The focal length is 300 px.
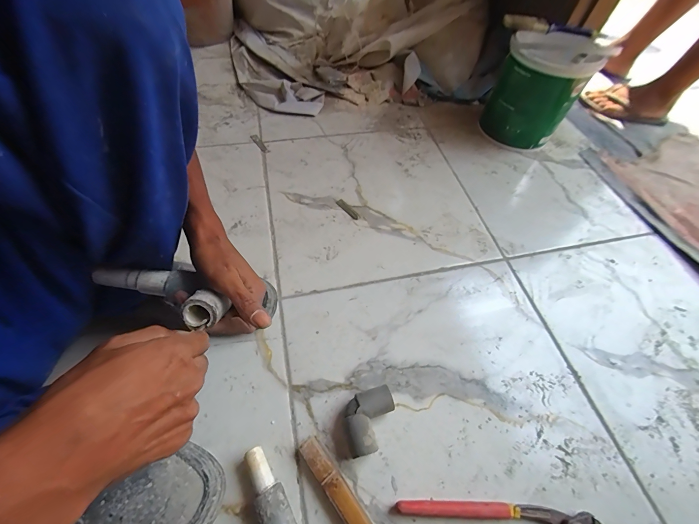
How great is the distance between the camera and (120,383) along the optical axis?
172 mm

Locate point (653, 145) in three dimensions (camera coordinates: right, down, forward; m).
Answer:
(0.807, -0.310, 0.796)

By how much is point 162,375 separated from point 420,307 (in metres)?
0.370

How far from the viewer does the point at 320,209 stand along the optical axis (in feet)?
1.913

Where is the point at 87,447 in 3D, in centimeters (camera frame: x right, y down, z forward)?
(-13.3, 9.5, 15.3)

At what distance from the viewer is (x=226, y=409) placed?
0.387 m

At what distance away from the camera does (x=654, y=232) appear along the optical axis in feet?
1.940

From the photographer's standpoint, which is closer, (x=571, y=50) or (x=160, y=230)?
(x=160, y=230)

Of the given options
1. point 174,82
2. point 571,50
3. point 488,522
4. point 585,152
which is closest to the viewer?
point 174,82

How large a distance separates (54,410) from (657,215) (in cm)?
92.1

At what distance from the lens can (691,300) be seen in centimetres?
51.0

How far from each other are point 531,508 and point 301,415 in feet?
0.938

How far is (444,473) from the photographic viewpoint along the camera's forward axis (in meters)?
0.366

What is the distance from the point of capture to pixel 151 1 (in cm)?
14.9

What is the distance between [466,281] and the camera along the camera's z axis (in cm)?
51.2

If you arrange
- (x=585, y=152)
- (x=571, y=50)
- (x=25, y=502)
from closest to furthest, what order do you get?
(x=25, y=502)
(x=571, y=50)
(x=585, y=152)

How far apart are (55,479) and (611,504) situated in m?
0.529

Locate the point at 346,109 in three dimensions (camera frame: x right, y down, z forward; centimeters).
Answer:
(-0.7, -39.0, 76.7)

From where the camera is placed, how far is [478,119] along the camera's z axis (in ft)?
2.470

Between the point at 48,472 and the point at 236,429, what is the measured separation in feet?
0.859

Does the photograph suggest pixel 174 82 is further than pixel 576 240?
No

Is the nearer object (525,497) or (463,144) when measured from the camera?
(525,497)

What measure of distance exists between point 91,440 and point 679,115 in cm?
173.2
